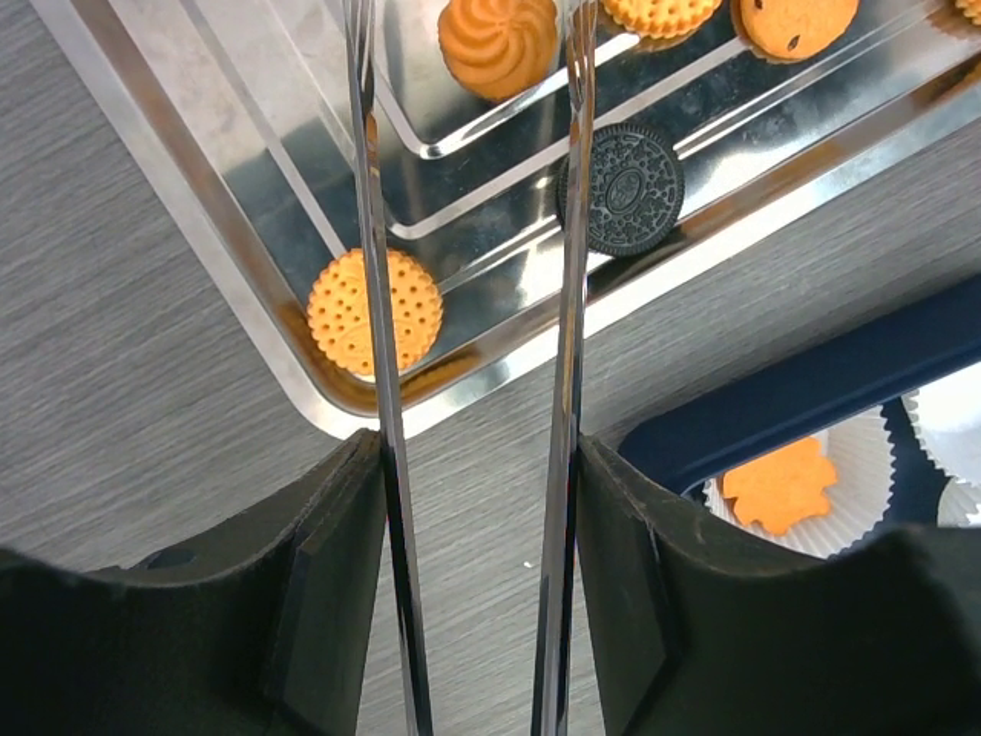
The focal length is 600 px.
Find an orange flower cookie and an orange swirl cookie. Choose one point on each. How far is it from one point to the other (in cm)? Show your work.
Orange flower cookie: pixel (774, 491), depth ≈ 23.1 cm
Orange swirl cookie: pixel (498, 45), depth ≈ 20.2 cm
Offset across the image ≈ 18.9 cm
Depth offset = 23.1 − 20.2 = 2.9 cm
Distance = √(offset across the image² + depth offset²) = √(18.9² + 2.9²) = 19.1 cm
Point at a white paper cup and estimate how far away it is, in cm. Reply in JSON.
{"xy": [856, 443], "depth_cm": 22.4}
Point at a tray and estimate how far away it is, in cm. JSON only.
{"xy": [223, 92], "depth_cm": 21.5}
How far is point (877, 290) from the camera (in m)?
0.234
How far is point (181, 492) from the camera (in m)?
0.243
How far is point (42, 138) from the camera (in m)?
0.216
